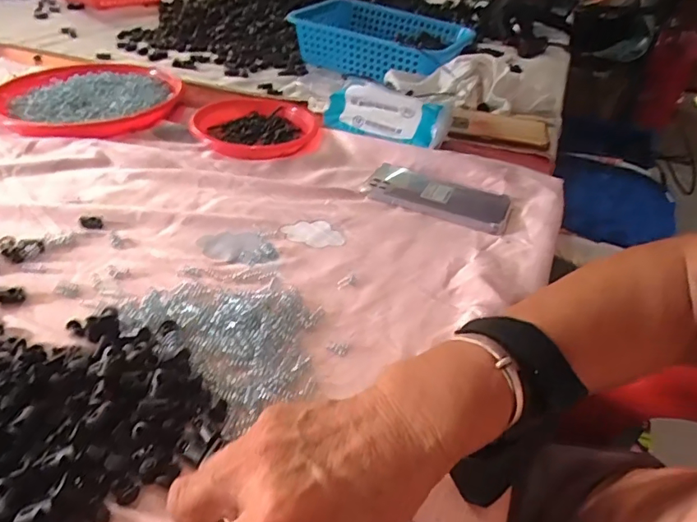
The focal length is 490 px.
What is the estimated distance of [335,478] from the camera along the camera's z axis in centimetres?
20.7

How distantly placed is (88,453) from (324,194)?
0.347 metres

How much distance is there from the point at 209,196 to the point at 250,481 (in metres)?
0.384

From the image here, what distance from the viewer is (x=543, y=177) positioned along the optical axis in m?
0.635

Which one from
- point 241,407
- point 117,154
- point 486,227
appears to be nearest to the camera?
point 241,407

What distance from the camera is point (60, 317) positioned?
37.8cm

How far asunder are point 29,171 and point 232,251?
0.294 metres

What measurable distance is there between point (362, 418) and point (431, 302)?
0.668ft

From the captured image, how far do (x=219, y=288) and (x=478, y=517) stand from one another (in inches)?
10.23

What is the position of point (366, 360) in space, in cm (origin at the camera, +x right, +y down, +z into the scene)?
(1.3, 7.4, 36.4)

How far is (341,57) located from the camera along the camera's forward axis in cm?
91.1

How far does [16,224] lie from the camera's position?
0.470 m

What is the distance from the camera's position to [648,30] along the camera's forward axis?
6.494 feet

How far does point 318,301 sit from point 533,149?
1.592 ft

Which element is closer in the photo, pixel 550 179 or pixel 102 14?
pixel 550 179

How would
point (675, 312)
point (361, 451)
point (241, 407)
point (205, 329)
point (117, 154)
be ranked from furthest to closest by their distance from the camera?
point (117, 154) → point (205, 329) → point (241, 407) → point (675, 312) → point (361, 451)

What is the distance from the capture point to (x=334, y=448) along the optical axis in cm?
21.9

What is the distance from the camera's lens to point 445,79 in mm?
794

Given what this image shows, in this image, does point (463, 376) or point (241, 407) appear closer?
point (463, 376)

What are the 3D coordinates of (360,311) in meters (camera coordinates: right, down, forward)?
(0.010, 0.042, 0.406)

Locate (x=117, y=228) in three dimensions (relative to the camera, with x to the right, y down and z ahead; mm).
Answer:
(-228, -32, 483)

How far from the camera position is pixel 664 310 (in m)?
0.277

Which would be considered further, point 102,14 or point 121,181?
point 102,14
